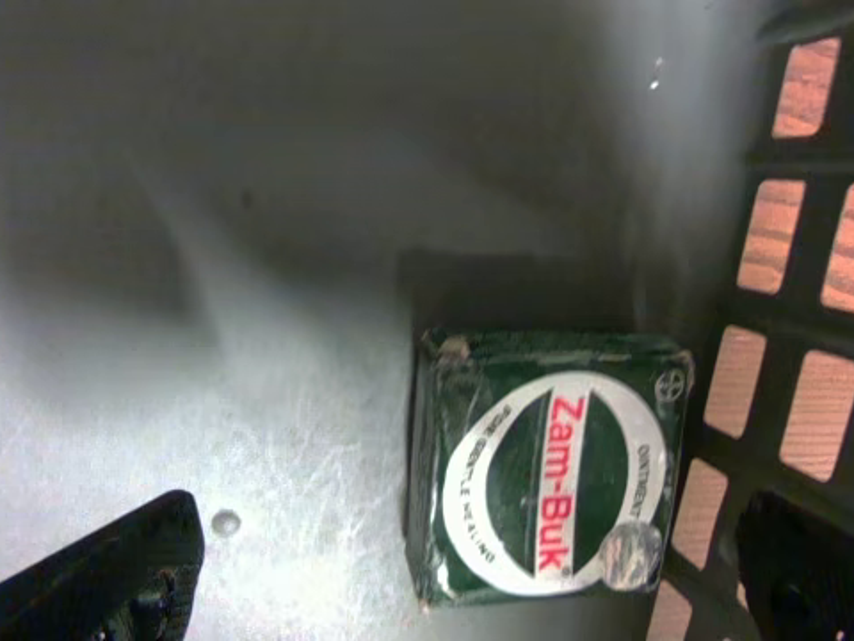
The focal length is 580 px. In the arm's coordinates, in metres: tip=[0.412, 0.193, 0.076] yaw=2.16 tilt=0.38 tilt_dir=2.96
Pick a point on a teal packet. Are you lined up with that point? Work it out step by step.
Teal packet: pixel (545, 444)
Where the gripper would land: (416, 442)
Offset right in the image ≈ 0.029 m
Offset up in the image ≈ -0.001 m
Image right, in the arm's axes = (cos(yaw), sin(yaw)) = (cos(2.16), sin(2.16)) = (-0.556, 0.831)
Image up, in the arm's axes = (-sin(yaw), cos(yaw)) = (-0.831, -0.556)
Move = offset right × image right + offset up × image up = 0.029 × (-0.556, 0.831) + (-0.001) × (-0.831, -0.556) = (-0.015, 0.025) m
New position = tip + move = (0.412, 0.193) + (-0.015, 0.025) = (0.397, 0.218) m
Length of the move = √((-0.015)² + 0.025²) = 0.029 m
Lined up (within 0.02 m)? 0.029 ≥ 0.02, so no
